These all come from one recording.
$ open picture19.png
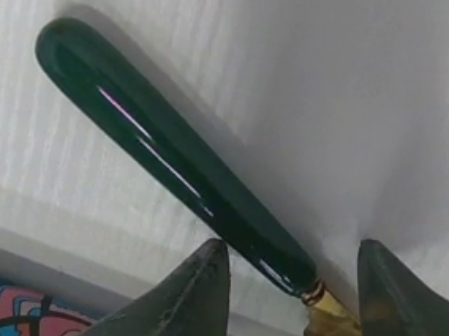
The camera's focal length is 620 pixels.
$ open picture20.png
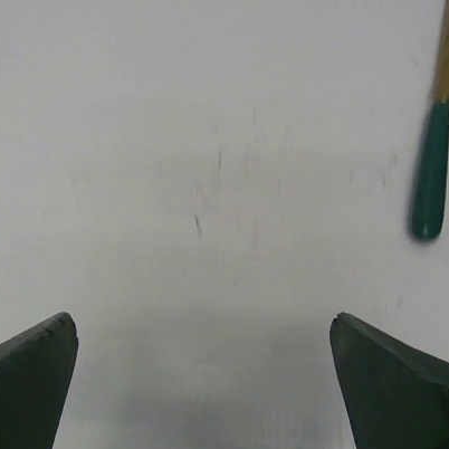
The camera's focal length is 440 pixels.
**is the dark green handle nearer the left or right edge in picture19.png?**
left

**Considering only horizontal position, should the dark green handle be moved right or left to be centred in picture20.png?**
left

